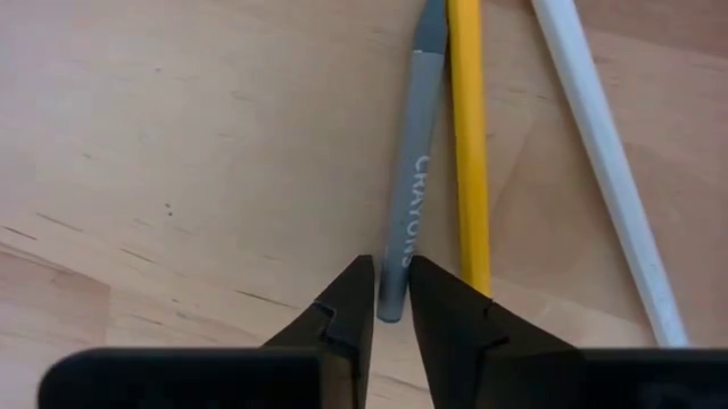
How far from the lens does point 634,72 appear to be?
0.086 meters

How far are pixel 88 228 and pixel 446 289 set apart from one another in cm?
10.7

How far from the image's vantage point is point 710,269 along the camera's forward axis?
0.099 m

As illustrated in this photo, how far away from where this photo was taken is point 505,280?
0.105m

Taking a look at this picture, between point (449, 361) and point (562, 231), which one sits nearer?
point (449, 361)

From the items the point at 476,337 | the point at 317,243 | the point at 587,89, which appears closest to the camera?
the point at 476,337

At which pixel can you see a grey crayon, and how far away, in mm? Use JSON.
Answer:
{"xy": [412, 194], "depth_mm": 96}

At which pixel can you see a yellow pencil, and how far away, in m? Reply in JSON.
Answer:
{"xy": [469, 159], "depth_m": 0.091}

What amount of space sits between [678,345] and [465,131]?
0.287 ft

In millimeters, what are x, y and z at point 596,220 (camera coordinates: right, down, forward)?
(63, 4, 98)

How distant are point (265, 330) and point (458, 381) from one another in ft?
0.226

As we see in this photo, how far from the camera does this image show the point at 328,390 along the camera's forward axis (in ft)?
0.121

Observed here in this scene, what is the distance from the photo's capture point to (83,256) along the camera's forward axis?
0.376 feet

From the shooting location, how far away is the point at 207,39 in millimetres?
91

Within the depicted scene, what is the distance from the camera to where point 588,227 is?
0.098m

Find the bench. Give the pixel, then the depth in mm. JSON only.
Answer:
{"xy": [171, 148], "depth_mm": 101}

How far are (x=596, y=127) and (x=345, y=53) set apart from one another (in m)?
0.063

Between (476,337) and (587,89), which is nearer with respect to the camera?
(476,337)

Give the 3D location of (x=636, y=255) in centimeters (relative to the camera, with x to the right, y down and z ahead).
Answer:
(7.2, 1.3, 9.6)

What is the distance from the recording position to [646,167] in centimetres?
9.2
